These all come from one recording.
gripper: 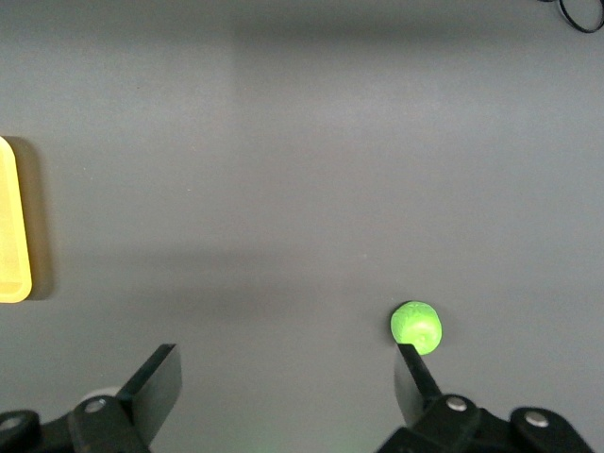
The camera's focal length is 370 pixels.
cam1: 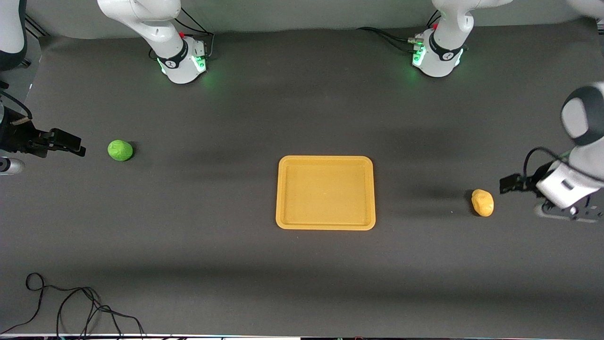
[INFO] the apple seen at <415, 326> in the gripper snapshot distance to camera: 53.4 cm.
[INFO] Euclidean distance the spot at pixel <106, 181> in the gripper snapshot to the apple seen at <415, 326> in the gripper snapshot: 51.6 cm.
